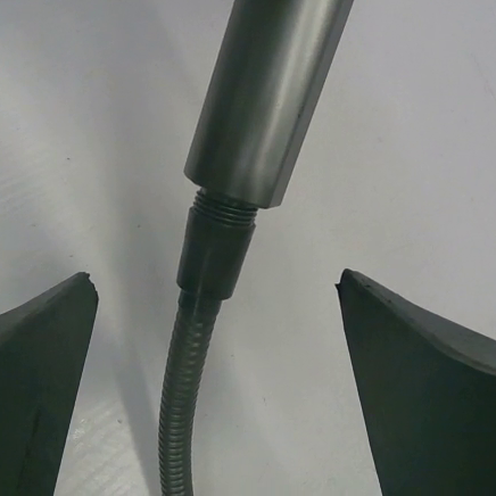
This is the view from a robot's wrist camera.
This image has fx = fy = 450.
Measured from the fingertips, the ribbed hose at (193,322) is 0.6 in away.
